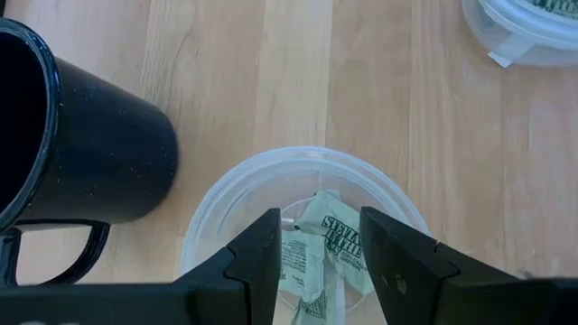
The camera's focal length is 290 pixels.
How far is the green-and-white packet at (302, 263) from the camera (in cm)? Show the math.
Real size: about 3.2 cm
Edge pixels: (300, 296), (304, 233)
Apparent size = sqrt((304 - 300)^2 + (296 - 233)^2) = 63 px
Depth = focal length * real size / apparent size = 290 * 3.2 / 63 = 14.7 cm
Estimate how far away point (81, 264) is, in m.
0.177
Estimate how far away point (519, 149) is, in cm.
15.0
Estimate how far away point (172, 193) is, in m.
0.197
